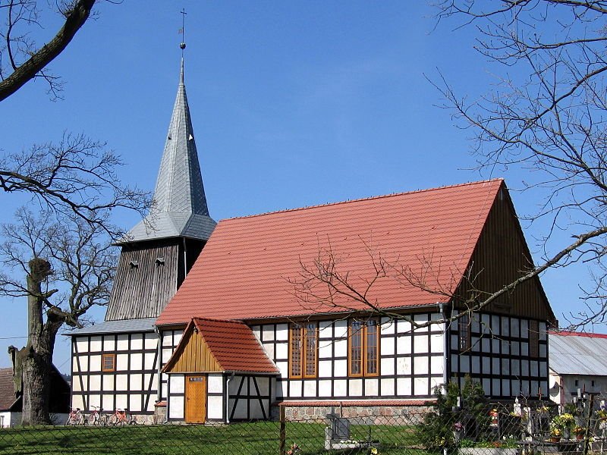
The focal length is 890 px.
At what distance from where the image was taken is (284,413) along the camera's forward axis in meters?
9.53

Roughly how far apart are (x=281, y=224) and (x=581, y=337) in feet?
100

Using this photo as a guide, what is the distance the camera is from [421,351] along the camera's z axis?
26812 millimetres

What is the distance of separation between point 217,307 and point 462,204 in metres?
9.42

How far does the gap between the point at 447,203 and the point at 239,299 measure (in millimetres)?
8055

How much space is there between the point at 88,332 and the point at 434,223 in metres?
15.1

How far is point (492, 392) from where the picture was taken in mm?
28172

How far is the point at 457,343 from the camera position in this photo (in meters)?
27.2

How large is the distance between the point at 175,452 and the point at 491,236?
1447 centimetres

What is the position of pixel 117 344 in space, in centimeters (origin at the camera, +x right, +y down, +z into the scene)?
(-732, 462, 3522)

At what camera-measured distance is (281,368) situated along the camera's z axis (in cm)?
2994

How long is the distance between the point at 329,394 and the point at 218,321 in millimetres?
4660

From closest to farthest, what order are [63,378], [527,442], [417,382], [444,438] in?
[527,442] → [444,438] → [417,382] → [63,378]

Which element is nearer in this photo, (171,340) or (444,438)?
(444,438)

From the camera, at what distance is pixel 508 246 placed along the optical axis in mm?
29656

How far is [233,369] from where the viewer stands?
2839 cm

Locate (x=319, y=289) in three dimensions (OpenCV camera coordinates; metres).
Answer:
(0.51, 2.01, 29.05)

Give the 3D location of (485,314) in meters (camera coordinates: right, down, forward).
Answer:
(5.83, 2.78, 28.55)

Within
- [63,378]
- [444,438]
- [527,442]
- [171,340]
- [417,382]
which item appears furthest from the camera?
[63,378]

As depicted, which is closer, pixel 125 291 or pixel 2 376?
pixel 125 291

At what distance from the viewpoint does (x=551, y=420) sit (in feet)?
53.7

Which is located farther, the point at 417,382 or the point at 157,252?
the point at 157,252

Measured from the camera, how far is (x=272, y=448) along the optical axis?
18156 millimetres
